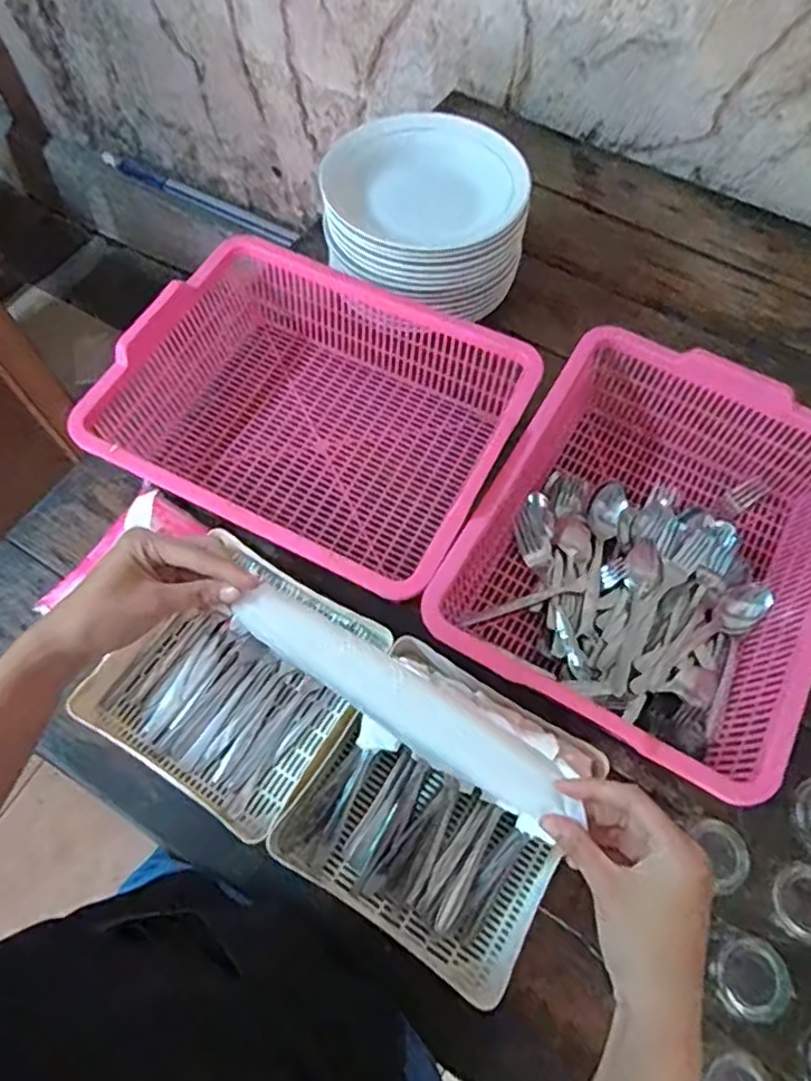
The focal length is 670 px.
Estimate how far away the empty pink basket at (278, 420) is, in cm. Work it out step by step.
Edge pixels: (139, 317), (482, 488)
Physical span: about 40.9 cm
Span in the image = sqrt((482 - 139)^2 + (488 - 317)^2) = 383 px
Distance from the camera = focal length * physical span / span in the image = 670 * 40.9 / 383 = 71.5 cm
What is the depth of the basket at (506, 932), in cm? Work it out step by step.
Edge pixels: (514, 701), (374, 926)
Physical span: about 22.3 cm
Span in the image = sqrt((514 - 374)^2 + (926 - 701)^2) = 265 px
Distance from the camera = focal length * physical span / span in the image = 670 * 22.3 / 265 = 56.4 cm
